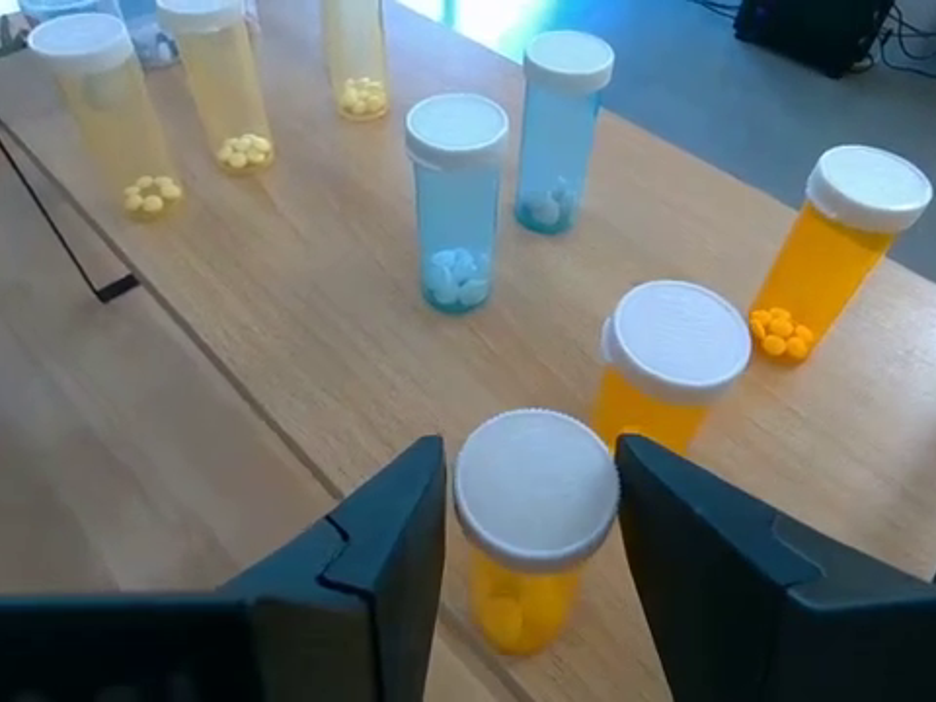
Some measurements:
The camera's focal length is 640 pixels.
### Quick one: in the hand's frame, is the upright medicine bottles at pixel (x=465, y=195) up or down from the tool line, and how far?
Up 3.6 cm

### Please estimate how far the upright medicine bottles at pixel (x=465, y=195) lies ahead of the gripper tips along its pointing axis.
7.4 cm

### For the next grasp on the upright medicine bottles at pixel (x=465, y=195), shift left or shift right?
Left

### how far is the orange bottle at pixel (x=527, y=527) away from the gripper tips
1.8 cm

